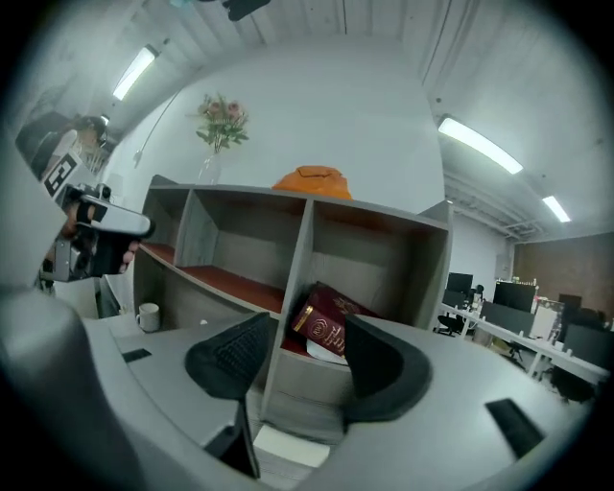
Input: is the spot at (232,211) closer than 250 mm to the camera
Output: No
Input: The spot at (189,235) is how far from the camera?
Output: 320 mm
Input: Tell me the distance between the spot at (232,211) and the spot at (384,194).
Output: 447 mm
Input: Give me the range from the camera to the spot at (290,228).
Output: 382 mm
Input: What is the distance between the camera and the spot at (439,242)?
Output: 213 mm
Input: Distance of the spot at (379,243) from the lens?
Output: 339 mm
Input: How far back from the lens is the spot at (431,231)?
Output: 225 mm
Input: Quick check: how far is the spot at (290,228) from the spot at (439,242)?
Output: 338 mm
